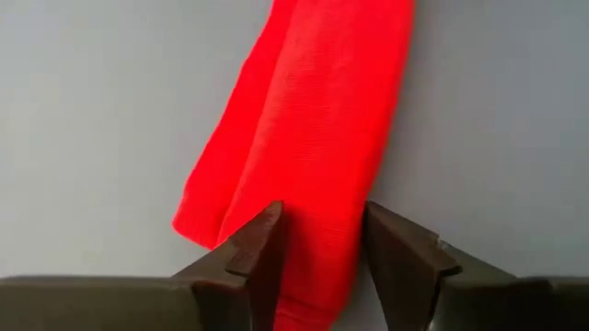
Is the camera closer to the spot at 143,81 than to the spot at 494,79? True or false? Answer: False
Which sits in front relative to the camera, the spot at 319,168 or the spot at 481,309? Answer: The spot at 481,309
how far away is the spot at 444,44 from the camera in this shot
Use cm. Answer: 12.1 centimetres
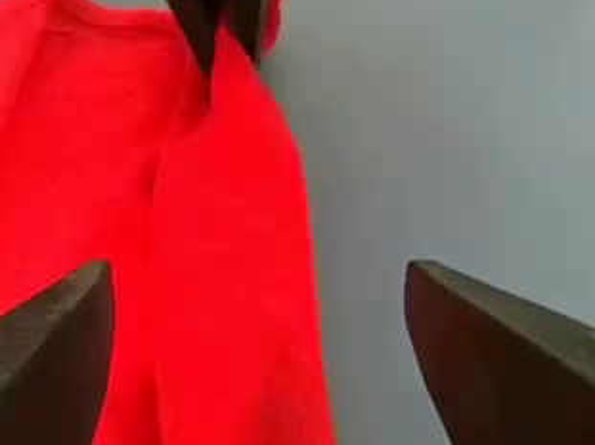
Is the camera closer to the spot at 396,216 than to the spot at 433,117? True or false? Answer: True
Which sits in front relative to the camera, the spot at 507,279 or the spot at 511,109? Answer: The spot at 507,279
how far away is the spot at 446,42 from the camera in this shot
Use cm. Answer: 29.2 centimetres
